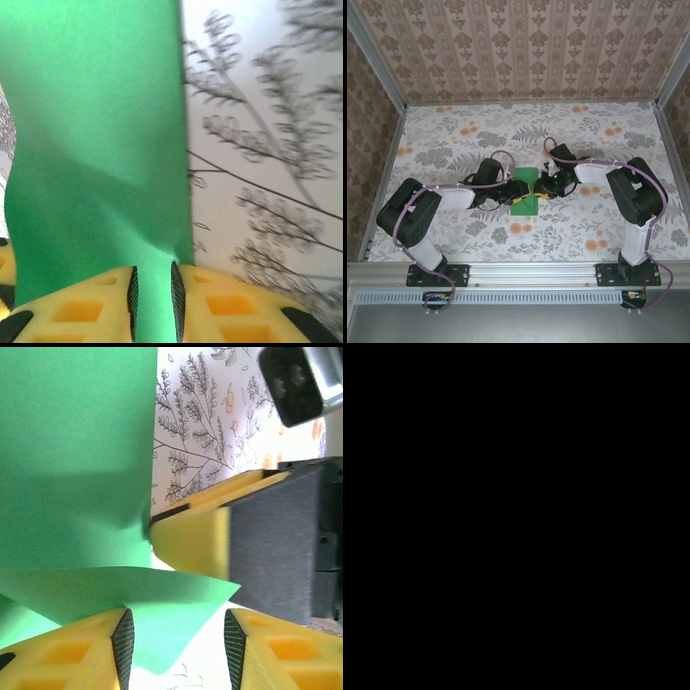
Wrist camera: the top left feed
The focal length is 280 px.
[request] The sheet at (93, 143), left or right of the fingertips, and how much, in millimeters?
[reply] left 21 mm
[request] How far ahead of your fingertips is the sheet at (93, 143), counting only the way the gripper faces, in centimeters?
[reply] 2.0 cm
